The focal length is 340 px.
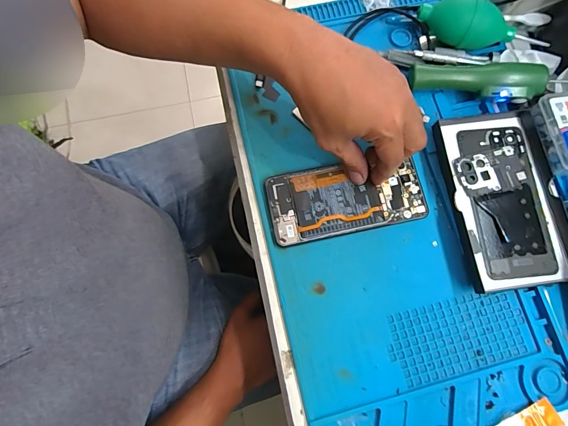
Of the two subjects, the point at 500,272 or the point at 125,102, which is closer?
the point at 500,272

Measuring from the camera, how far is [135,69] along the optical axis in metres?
1.189

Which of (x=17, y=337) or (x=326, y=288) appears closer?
(x=17, y=337)

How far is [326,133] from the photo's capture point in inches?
11.40

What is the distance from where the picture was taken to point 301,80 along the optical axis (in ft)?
0.878

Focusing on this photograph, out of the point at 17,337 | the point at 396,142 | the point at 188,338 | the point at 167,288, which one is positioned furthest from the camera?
the point at 188,338

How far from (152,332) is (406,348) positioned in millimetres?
246

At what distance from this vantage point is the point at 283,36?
261mm

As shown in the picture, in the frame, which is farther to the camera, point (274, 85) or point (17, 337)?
point (274, 85)

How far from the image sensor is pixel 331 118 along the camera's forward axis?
0.904 ft

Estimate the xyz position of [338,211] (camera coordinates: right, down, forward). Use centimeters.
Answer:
(5.6, -0.2, 34.9)

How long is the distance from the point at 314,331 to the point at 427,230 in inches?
5.96

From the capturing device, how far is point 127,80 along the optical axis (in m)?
1.203

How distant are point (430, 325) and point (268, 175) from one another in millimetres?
219

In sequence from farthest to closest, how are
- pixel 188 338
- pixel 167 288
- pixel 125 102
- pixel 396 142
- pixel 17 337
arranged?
pixel 125 102, pixel 188 338, pixel 167 288, pixel 396 142, pixel 17 337

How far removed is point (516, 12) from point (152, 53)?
40.4 cm

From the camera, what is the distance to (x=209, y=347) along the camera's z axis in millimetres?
493

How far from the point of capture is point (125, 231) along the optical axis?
1.154ft

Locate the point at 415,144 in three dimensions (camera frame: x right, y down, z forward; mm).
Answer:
(117, -61, 299)

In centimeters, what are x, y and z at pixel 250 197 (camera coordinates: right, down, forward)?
(-3.4, -1.6, 36.3)

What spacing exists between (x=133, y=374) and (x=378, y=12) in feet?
1.510

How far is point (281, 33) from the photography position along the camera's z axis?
262 millimetres

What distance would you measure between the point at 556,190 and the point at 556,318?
0.127 metres
